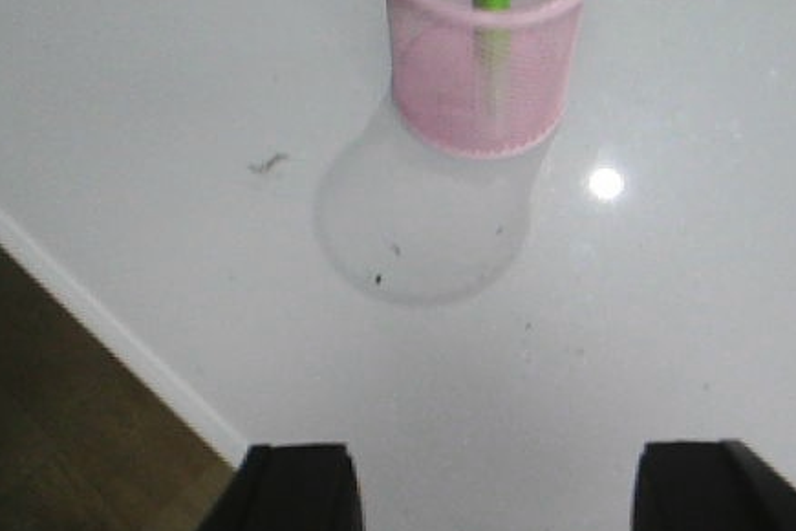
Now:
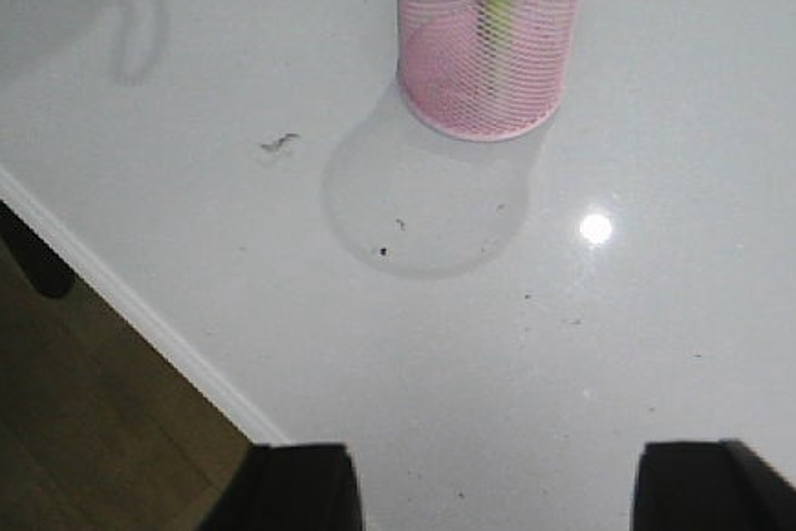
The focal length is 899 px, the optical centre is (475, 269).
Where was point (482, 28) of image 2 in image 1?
[478, 51]
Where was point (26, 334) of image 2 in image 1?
[33, 306]
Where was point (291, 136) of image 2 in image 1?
[281, 157]
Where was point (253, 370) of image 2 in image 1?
[245, 408]
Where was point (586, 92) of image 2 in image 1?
[589, 105]
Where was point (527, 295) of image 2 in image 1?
[526, 326]
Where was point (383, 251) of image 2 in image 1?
[378, 279]
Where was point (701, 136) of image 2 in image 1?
[708, 152]
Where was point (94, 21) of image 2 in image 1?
[79, 31]
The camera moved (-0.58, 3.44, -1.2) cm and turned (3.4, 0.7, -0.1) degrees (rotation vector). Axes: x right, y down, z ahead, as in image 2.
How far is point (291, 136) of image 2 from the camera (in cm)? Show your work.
In image 1: (281, 157)
Lens distortion: small
Corrected for the turn = (281, 157) rotated by (-3.4, -0.7, 0.1) degrees = (271, 210)
Shift in y = 210 − 136 = 74 px
Pixels from centre = 210 − 269 = -59 px
Depth = (focal length × move down − pixels from centre × move ahead) / shift = (899 × 3.44 − (-59) × (-1.2)) / 74 = (3092.56 − 70.8) / 74 = 3021.76 / 74 = 40.8 cm
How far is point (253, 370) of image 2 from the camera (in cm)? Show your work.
In image 1: (245, 408)
Lens distortion: small
Corrected for the turn = (245, 408) rotated by (-3.4, -0.7, 0.1) degrees = (230, 463)
Shift in y = 463 − 370 = 93 px
Pixels from centre = 463 − 269 = 194 px
Depth = (focal length × move down − pixels from centre × move ahead) / shift = (899 × 3.44 − 194 × (-1.2)) / 93 = (3092.56 − (-232.8)) / 93 = 3325.36 / 93 = 35.8 cm
